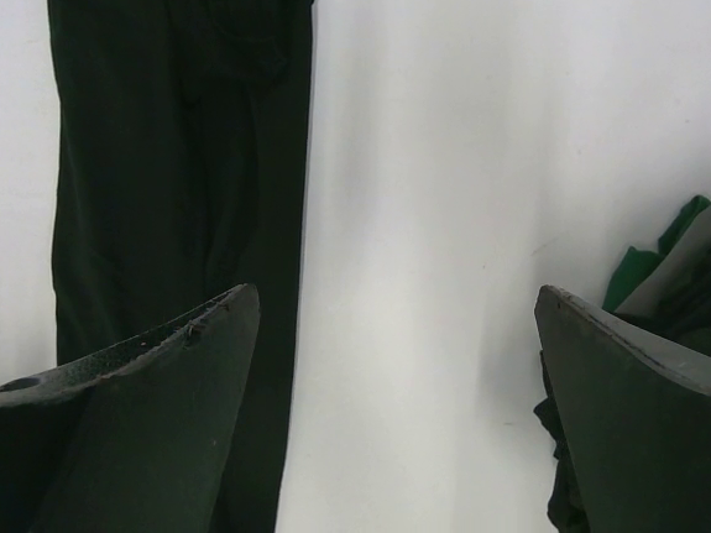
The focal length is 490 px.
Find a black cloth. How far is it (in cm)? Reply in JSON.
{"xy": [181, 37], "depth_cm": 33.5}
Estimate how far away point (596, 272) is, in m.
0.374
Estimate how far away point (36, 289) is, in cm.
35.8
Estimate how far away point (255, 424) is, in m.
0.363
